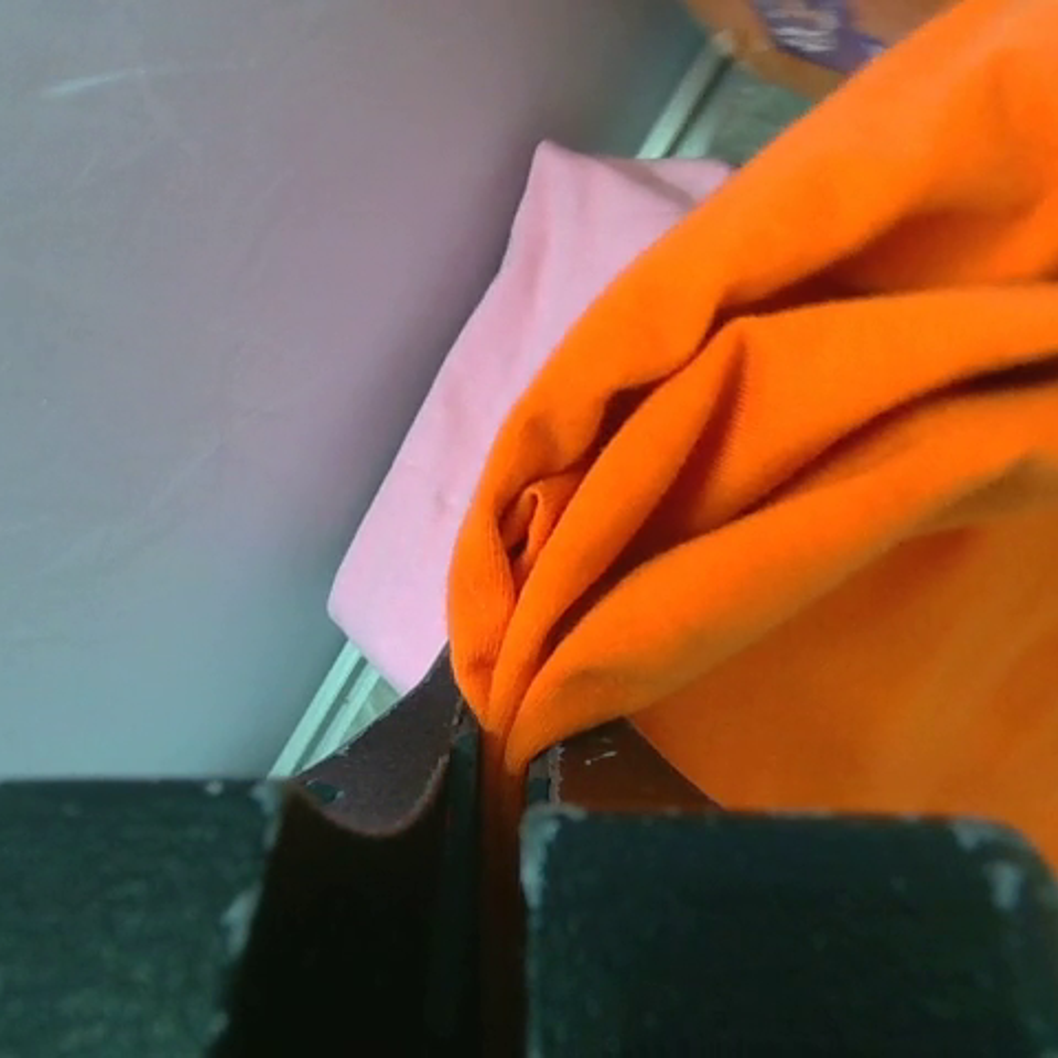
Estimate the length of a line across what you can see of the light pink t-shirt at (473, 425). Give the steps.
Actual span ≈ 21.2 cm
Endpoints: (346, 636), (632, 162)
Apparent span = √((632 − 346)² + (636 − 162)²) = 554 px
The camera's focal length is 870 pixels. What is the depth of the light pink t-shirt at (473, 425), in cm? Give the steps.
Distance from the camera = focal length × actual span ÷ apparent span = 870 × 21.2 ÷ 554 = 33.3 cm
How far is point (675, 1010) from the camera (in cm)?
2.9
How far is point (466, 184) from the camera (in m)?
0.306
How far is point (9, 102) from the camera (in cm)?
19.6
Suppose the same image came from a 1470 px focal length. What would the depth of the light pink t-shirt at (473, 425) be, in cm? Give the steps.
Distance from the camera = focal length × actual span ÷ apparent span = 1470 × 21.2 ÷ 554 = 56.3 cm
